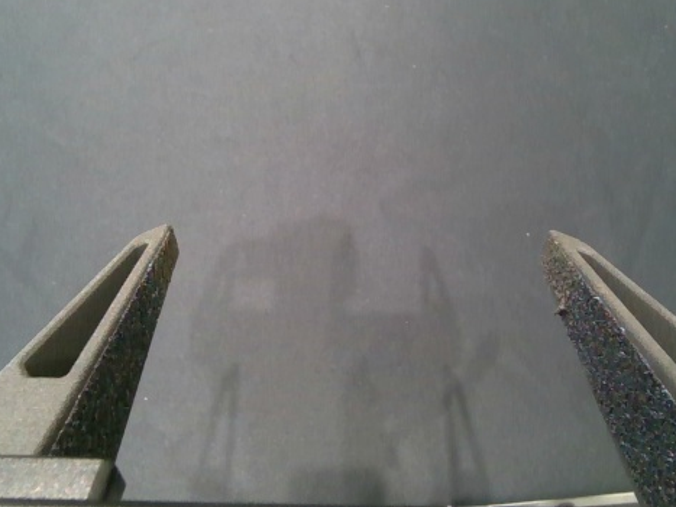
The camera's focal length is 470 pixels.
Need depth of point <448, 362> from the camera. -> In this image, the depth of point <448, 362> is roughly 23.5 centimetres.
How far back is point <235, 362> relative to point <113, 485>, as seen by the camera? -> Measured from the camera, point <235, 362> sits behind point <113, 485> by 16.8 centimetres.
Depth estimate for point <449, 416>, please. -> Point <449, 416> has a depth from the camera of 22.5 centimetres.
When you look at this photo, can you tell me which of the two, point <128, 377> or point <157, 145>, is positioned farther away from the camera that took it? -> Comparing point <128, 377> with point <157, 145>, the object at greater depth is point <157, 145>.
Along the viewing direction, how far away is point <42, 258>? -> The estimated depth of point <42, 258> from the camera is 24.8 centimetres.
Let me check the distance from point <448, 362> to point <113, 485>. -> Straight-line distance, point <448, 362> to point <113, 485>: 19.3 centimetres.
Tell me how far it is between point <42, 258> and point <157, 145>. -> A straight line from point <42, 258> to point <157, 145> would be 9.1 centimetres long.
